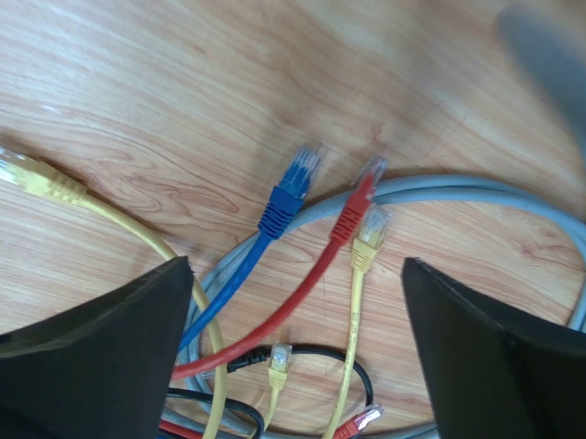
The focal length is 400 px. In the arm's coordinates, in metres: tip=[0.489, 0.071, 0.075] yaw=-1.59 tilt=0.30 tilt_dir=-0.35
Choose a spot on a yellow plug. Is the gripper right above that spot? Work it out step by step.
Yellow plug: at (16, 168)
Spot straight below the gripper: (291, 208)
Gap right in the image ≈ -0.120 m
Gap up in the image ≈ 0.022 m
Image right, in the arm's axes = (cos(yaw), sin(yaw)) = (cos(-1.59), sin(-1.59)) = (-0.019, -1.000)
Image up, in the arm's axes = (-sin(yaw), cos(yaw)) = (1.000, -0.019)
Move = gap right × image right + gap up × image up = -0.120 × (-0.019, -1.000) + 0.022 × (1.000, -0.019) = (0.024, 0.120) m
New position = tip + move = (0.489, 0.071) + (0.024, 0.120) = (0.513, 0.191) m
Length of the move = √(0.024² + 0.120²) = 0.122 m
Lined up (within 0.02 m)? 0.122 ≥ 0.02, so no
